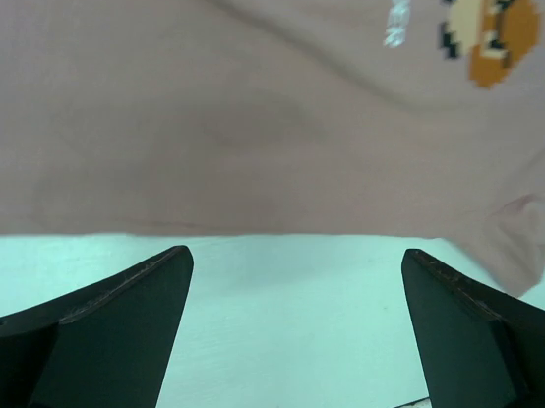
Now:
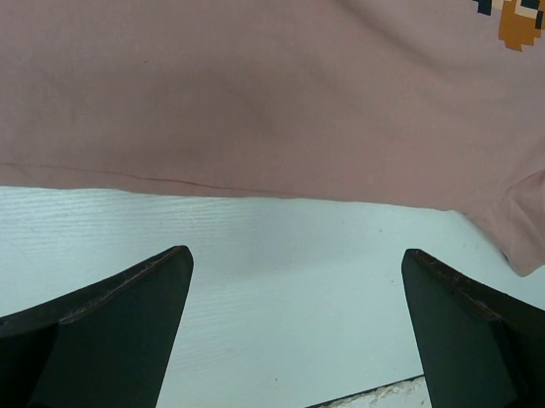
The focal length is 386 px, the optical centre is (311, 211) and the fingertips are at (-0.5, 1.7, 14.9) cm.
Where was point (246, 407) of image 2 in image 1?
out of view
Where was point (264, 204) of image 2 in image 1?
[258, 240]
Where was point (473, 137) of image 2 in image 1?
[452, 169]
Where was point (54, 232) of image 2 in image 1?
[68, 274]
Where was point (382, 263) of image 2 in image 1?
[375, 291]
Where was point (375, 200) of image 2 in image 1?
[363, 232]
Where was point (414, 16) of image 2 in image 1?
[387, 65]
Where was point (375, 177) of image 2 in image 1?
[361, 210]
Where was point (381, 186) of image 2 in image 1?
[368, 218]
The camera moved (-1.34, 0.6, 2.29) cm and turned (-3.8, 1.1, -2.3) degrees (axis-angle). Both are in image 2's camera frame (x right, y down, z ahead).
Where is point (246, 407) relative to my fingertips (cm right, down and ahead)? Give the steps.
Match in image 1: out of view, so can't triangulate
Estimated depth: about 33.0 cm
Right of the camera = (x - centre x) * depth / focal length = (246 - 311) * 33.0 / 386 = -5.6 cm
Down from the camera = (y - centre y) * depth / focal length = (407 - 211) * 33.0 / 386 = 16.8 cm
From the fingertips = (right, down, depth) - fingertips = (-5.6, 16.8, 33.0) - (-0.5, 1.7, 14.9) = (-5.1, 15.1, 18.1) cm
Between the fingers? no
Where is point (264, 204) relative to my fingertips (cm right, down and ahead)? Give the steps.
Match in image 1: (258, 240)
Lens distortion: small
Corrected for the turn = (258, 240) rotated by (3.8, -1.1, 2.3) degrees = (250, 212)
Shift in x = 250 - 264 = -14 px
Pixels from centre = 250 - 311 = -61 px
Depth = (focal length * move right - pixels from centre * move ahead) / shift = (386 * (-1.34) - (-61) * 2.29) / (-14) = (-517.24 - (-139.69)) / (-14) = -377.55 / (-14) = 27.0 cm
Right of the camera = (x - centre x) * depth / focal length = (264 - 311) * 27.0 / 386 = -3.3 cm
Down from the camera = (y - centre y) * depth / focal length = (204 - 211) * 27.0 / 386 = -0.5 cm
From the fingertips = (right, down, depth) - fingertips = (-3.3, -0.5, 27.0) - (-0.5, 1.7, 14.9) = (-2.8, -2.2, 12.1) cm
Between the fingers? no
